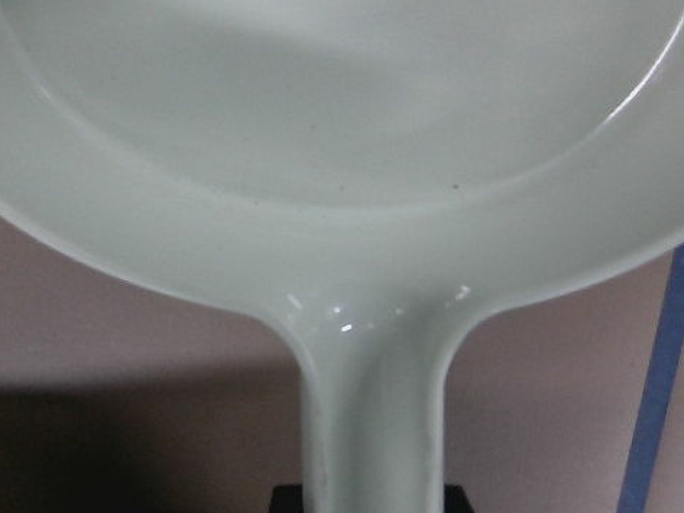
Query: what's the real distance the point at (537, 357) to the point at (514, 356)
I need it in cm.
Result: 0.8
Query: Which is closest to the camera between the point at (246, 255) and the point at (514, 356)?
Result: point at (246, 255)
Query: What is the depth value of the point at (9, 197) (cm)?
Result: 13.9
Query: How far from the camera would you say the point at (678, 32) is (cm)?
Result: 18.8
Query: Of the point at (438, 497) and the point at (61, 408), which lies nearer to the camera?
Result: point at (438, 497)
